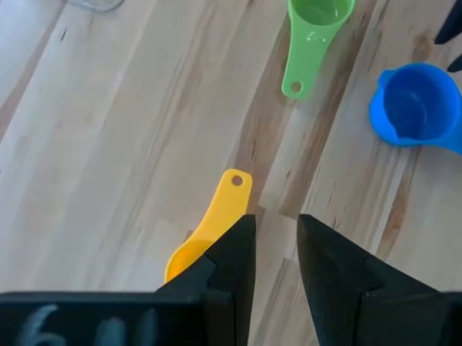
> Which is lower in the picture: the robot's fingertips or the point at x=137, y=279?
In the picture, the point at x=137, y=279 appears lower than the robot's fingertips.
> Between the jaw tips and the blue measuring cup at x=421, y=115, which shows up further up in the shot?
The blue measuring cup at x=421, y=115 is further up in the shot.
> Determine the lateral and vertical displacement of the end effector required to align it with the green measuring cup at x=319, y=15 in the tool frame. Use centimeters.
That's 6.2 centimeters right and 10.3 centimeters up.
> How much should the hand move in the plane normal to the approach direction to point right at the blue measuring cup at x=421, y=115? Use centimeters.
Shift 16.7 centimeters right and 0.3 centimeters up.
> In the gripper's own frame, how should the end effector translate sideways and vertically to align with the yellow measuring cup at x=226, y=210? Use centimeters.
The gripper should go 3.3 centimeters left and 7.1 centimeters down.
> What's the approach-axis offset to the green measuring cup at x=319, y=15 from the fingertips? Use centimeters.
27.8 centimeters or so.
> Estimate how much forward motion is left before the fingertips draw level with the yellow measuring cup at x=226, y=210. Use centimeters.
About 15.9 centimeters.
